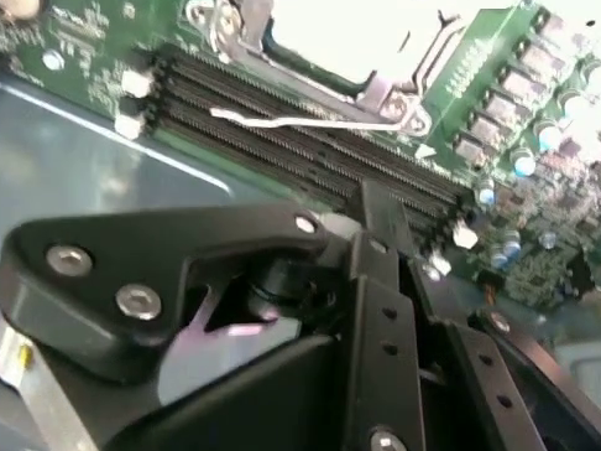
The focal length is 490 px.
Estimate depth: the spot at 454,107.

19.0 cm

Do you think the spot at 10,107 or the spot at 210,232 is closer to the camera?

the spot at 210,232

Which is farther out, the spot at 319,89 or the spot at 113,407?

the spot at 319,89

